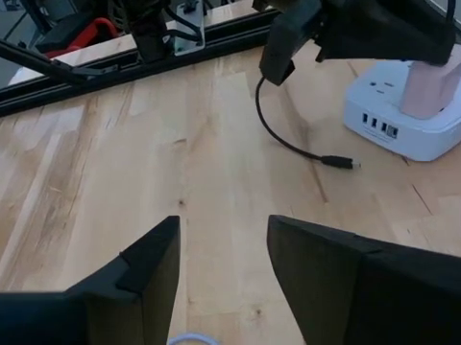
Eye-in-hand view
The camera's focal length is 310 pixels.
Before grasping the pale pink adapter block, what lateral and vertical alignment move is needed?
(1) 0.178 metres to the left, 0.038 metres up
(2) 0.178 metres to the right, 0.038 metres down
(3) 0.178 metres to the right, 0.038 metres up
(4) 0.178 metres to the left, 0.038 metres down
3
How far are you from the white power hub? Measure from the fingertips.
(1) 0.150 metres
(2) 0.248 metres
2
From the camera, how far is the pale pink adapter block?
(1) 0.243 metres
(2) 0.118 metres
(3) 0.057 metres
1
